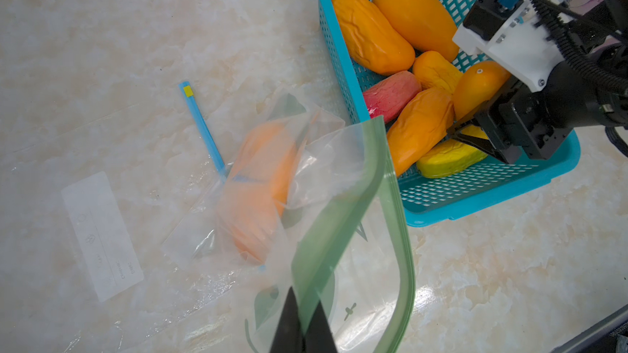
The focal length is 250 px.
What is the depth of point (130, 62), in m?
0.340
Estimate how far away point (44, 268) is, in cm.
28.1
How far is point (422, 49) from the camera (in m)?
0.375
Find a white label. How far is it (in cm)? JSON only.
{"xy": [90, 200], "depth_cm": 30.0}
